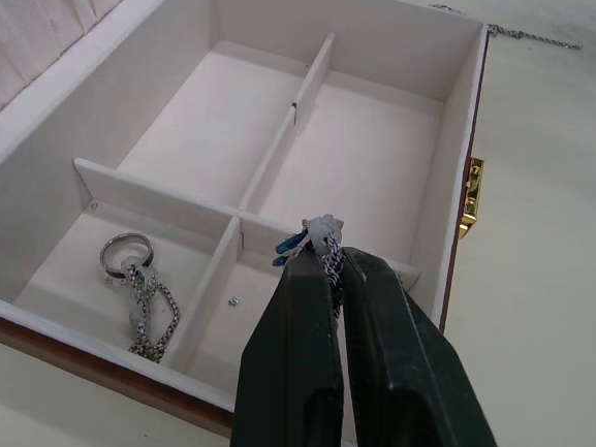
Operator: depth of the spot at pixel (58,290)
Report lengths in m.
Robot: 0.163 m
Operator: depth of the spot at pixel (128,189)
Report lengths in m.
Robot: 0.175 m
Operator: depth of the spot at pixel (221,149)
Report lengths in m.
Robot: 0.216 m
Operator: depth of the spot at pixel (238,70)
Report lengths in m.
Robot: 0.252 m
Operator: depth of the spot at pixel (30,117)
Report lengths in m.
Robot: 0.159 m
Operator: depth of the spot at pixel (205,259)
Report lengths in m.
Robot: 0.177 m
